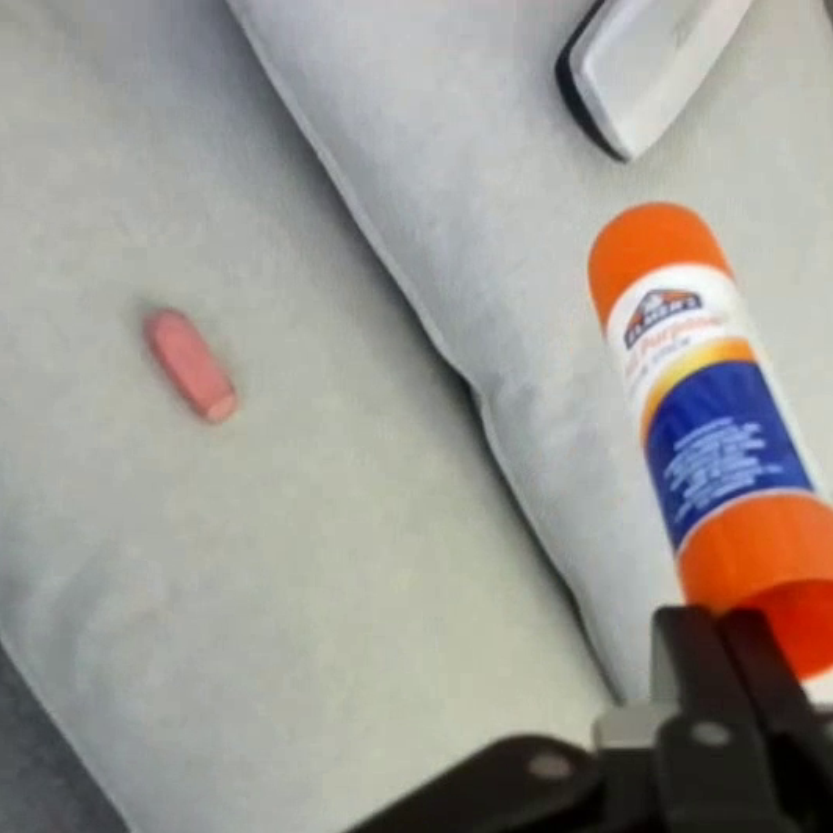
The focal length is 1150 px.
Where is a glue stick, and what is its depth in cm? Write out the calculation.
Location: (713, 420)
Edge pixels: (650, 476), (785, 415)
Apparent span = √((785 - 650)² + (476 - 415)²) = 148 px
True span ≈ 2.4 cm
Depth = focal length × true span / apparent span = 1150 × 2.4 / 148 = 18.6 cm
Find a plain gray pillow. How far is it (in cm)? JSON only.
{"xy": [522, 295], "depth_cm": 59.0}
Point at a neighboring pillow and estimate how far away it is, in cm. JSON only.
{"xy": [248, 594], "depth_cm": 62.2}
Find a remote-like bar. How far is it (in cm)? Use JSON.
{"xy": [653, 68], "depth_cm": 53.6}
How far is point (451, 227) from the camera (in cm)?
56.3
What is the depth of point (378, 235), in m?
0.595
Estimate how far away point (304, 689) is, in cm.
64.9
